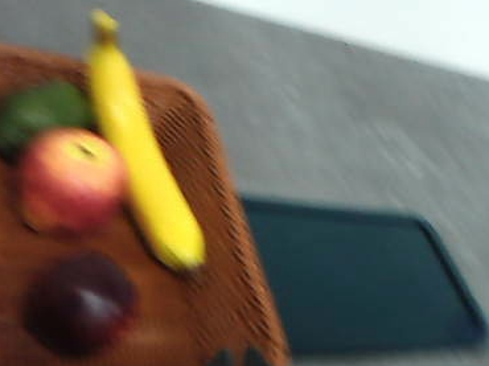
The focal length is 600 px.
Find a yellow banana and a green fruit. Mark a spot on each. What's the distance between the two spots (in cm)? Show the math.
Yellow banana: pixel (163, 212), depth ≈ 42.5 cm
Green fruit: pixel (48, 106), depth ≈ 42.2 cm
Offset in the image plane ≈ 10.9 cm
Depth offset = 42.5 − 42.2 = 0.3 cm
Total distance = √(offset in the image plane² + depth offset²) = √(10.9² + 0.3²) = 10.9 cm
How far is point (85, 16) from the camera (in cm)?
63.3
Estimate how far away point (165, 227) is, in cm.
41.9
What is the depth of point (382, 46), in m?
0.925
